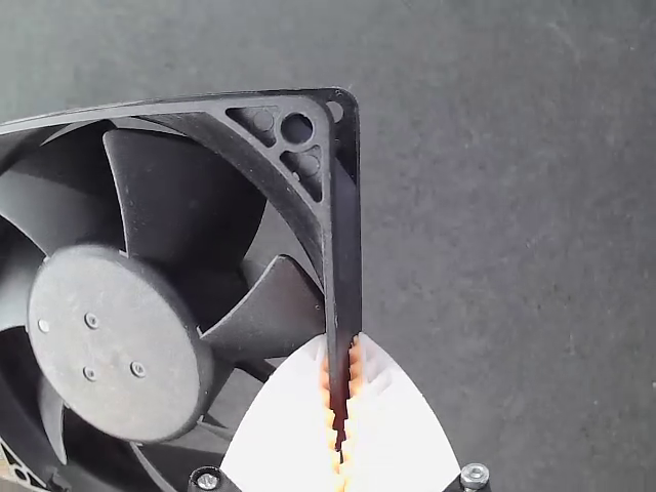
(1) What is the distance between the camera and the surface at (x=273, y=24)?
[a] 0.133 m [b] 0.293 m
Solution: b
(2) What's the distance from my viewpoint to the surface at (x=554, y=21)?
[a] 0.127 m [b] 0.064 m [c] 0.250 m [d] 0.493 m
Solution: c
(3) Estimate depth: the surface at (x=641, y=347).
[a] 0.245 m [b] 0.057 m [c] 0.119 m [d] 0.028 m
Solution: a
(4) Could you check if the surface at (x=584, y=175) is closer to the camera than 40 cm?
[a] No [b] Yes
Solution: b
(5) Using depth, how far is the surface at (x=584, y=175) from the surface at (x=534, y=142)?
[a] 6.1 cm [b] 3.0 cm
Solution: b
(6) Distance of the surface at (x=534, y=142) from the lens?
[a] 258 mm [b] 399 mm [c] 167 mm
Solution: a
